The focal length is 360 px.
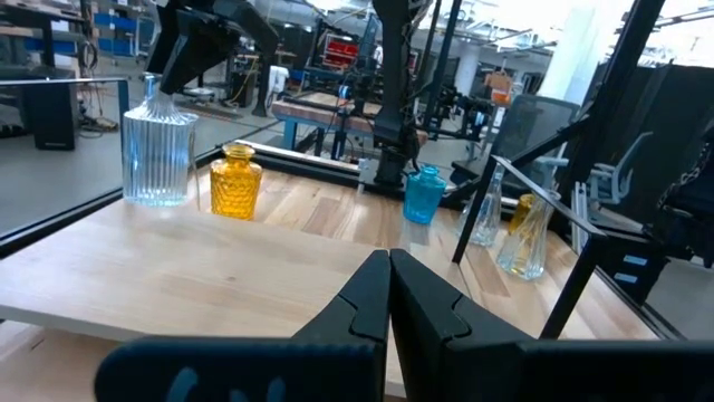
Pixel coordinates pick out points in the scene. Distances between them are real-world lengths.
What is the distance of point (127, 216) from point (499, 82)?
367.6 centimetres

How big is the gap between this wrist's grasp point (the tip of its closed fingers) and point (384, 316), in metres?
0.04

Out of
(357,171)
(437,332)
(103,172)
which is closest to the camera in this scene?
(437,332)

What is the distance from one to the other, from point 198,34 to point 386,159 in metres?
0.47

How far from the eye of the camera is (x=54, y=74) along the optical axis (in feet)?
10.52

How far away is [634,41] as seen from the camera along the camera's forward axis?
1.990ft

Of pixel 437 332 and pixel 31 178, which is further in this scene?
pixel 31 178

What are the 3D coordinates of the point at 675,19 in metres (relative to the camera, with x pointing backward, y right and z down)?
(-3.419, 3.023, -1.761)

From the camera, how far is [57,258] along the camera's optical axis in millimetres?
301

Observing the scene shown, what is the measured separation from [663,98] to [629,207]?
1070 mm

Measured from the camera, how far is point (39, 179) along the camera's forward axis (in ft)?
7.95

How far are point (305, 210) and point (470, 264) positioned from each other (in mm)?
280

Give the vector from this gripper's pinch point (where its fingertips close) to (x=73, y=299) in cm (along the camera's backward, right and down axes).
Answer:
(-15.3, -22.1, 5.1)

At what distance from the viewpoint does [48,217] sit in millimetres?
417

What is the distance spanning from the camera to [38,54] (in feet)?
10.61

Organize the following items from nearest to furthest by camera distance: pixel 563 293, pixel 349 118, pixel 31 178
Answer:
pixel 563 293 → pixel 349 118 → pixel 31 178

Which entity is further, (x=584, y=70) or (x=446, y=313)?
(x=584, y=70)

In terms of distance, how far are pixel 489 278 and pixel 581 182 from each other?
0.38m

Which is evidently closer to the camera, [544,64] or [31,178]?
[31,178]

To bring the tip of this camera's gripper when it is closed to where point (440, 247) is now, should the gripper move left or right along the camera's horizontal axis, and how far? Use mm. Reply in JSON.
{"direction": "right", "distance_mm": 119}

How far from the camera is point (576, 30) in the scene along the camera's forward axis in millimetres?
3412

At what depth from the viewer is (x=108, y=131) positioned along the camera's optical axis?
3503mm

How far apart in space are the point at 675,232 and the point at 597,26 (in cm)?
348.8

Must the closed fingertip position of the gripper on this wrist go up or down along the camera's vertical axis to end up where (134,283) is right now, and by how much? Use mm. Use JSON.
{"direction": "down", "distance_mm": 45}

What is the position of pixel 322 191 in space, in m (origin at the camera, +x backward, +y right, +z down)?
(-0.716, -0.071, -0.025)

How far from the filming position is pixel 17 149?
2812 mm

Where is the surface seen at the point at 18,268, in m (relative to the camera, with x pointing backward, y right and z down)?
(-0.281, -0.268, 0.051)
